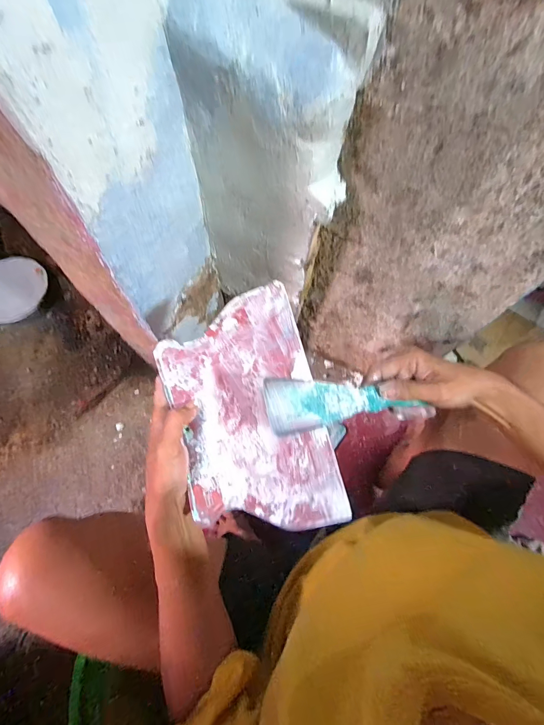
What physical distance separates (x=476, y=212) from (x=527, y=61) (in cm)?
13.9

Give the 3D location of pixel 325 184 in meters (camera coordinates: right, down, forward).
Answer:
(0.064, -0.212, 0.406)

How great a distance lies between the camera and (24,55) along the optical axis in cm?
21.9

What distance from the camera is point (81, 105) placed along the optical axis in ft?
0.88

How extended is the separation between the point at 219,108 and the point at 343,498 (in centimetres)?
40.5

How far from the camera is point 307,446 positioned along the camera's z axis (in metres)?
0.29

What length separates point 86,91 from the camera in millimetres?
267

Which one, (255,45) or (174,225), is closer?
(255,45)

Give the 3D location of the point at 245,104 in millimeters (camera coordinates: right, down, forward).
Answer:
(-27, -260, 342)

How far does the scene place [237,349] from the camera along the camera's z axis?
1.084ft

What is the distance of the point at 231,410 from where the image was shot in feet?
1.06

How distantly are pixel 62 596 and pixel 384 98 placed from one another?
0.62m

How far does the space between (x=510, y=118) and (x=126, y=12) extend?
0.33 meters

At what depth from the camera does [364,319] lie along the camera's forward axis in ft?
2.19

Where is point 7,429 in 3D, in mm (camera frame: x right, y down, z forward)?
(-668, 170, 858)

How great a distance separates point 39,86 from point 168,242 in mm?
230

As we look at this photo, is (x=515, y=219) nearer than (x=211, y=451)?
No

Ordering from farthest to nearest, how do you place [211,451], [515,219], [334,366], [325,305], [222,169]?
[334,366], [325,305], [222,169], [515,219], [211,451]

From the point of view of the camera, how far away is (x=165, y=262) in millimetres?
483

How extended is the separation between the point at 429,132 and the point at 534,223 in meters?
0.15

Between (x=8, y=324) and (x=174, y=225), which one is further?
(x=8, y=324)

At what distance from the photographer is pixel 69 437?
2.756 ft

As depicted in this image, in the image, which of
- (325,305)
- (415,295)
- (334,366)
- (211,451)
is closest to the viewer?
(211,451)
